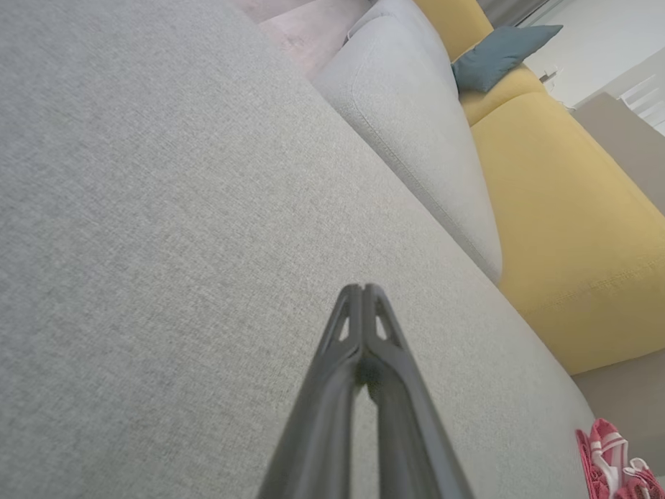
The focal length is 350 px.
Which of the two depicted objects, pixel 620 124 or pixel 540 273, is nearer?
pixel 540 273

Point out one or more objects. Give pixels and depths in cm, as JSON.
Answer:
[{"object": "garment", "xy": [613, 468], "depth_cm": 41.1}]

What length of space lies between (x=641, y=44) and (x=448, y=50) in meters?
1.202

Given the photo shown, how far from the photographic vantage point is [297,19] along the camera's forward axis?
5.235ft

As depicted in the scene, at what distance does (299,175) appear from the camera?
28.5 centimetres

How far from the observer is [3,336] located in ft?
0.413

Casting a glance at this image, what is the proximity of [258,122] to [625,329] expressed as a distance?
85.4cm

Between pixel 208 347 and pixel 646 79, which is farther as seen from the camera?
pixel 646 79

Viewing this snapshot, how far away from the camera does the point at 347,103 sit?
24.12 inches

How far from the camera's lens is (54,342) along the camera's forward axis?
13.5cm

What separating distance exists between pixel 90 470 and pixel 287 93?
1.070 feet

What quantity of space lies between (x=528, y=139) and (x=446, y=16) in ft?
5.571

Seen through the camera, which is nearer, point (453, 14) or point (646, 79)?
point (646, 79)

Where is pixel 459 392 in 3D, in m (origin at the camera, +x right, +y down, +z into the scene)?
(0.109, 0.124, 0.291)

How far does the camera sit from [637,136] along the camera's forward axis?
4.011 ft

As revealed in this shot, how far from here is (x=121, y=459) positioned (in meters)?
0.133

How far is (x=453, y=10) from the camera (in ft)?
7.672

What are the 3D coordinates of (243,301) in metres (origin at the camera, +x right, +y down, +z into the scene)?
(-0.048, 0.029, 0.194)
